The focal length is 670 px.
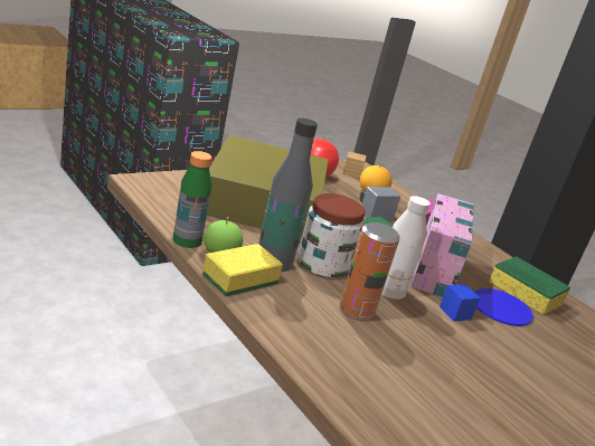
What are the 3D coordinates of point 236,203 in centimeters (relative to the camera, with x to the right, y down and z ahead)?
(-10.2, -3.2, 112.5)

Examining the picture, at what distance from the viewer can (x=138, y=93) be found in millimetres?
2223

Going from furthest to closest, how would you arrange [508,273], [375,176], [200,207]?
1. [375,176]
2. [508,273]
3. [200,207]

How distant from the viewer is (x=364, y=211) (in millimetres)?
1024

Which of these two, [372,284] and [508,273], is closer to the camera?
[372,284]

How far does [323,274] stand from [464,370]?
0.835 feet

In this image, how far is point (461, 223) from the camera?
3.545ft

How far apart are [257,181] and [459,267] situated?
0.355 meters

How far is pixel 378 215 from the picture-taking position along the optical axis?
1.268 metres

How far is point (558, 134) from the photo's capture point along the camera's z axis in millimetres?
2299

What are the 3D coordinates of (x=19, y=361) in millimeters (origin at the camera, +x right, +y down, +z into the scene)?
(-751, 375, 1804)

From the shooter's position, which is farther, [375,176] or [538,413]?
[375,176]

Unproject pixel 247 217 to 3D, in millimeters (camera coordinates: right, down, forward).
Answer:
(-84, -9, 1133)

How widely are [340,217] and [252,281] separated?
0.161m

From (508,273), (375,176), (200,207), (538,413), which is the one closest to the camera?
(538,413)

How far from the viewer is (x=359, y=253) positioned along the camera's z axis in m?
0.920

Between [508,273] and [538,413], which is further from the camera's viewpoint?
[508,273]

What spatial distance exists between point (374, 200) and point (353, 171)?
20.9cm

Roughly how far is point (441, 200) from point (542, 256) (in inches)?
58.55

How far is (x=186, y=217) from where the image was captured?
100.7cm

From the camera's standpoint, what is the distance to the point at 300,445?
1759mm

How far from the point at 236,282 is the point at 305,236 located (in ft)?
0.504

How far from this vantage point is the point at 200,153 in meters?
0.992
